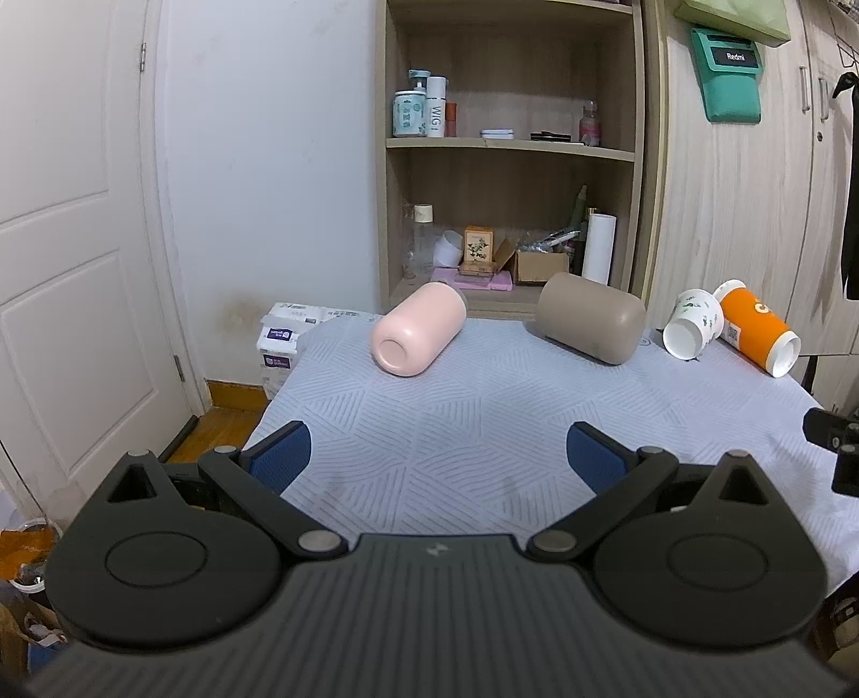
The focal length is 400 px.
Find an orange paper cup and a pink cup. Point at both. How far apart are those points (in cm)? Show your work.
Orange paper cup: pixel (760, 333), depth ≈ 37.3 cm
Pink cup: pixel (419, 336), depth ≈ 35.3 cm
Offset across the image ≈ 41.6 cm
Depth offset = 37.3 − 35.3 = 2.0 cm
Total distance = √(offset across the image² + depth offset²) = √(41.6² + 2.0²) = 41.6 cm
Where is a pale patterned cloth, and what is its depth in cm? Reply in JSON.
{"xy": [483, 408], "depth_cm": 33.3}
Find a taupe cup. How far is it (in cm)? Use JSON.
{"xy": [591, 325], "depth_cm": 38.5}
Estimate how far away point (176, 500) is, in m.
0.063
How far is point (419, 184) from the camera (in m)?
0.961
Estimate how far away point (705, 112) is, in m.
0.506
